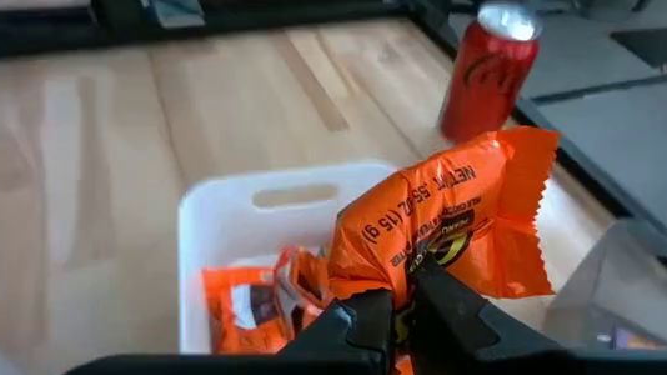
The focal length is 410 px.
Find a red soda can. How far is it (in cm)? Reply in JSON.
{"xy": [499, 48], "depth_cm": 33.4}
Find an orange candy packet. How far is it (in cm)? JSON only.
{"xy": [451, 206], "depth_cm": 10.0}
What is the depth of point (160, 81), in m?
0.42
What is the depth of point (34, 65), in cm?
41.2
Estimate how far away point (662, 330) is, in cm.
30.5
